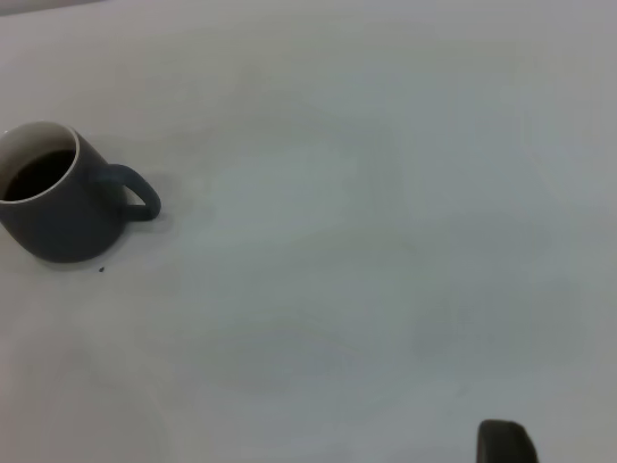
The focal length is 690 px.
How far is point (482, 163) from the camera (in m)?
0.588
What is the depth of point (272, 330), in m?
0.527
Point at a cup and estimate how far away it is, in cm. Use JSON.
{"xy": [57, 222], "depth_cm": 51.8}
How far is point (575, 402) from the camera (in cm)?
48.0
